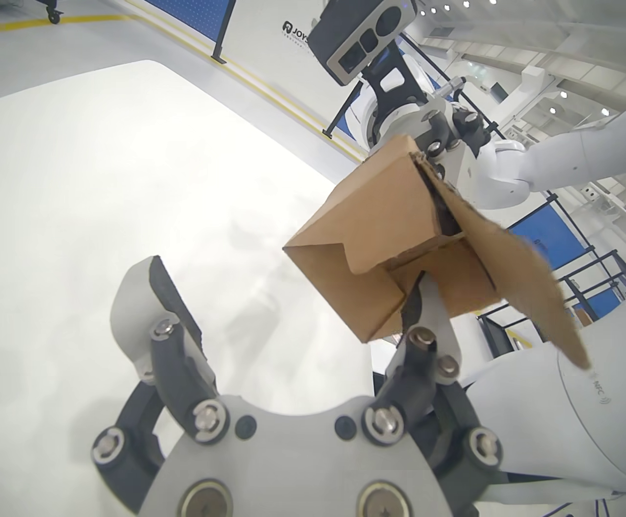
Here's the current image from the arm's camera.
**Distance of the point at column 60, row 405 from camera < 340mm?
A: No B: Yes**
B

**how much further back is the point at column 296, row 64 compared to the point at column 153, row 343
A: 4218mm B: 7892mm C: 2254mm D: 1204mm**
C

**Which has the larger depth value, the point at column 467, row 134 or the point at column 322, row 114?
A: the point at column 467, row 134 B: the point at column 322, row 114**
B

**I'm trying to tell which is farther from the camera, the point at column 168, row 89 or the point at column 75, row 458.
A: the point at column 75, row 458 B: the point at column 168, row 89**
B

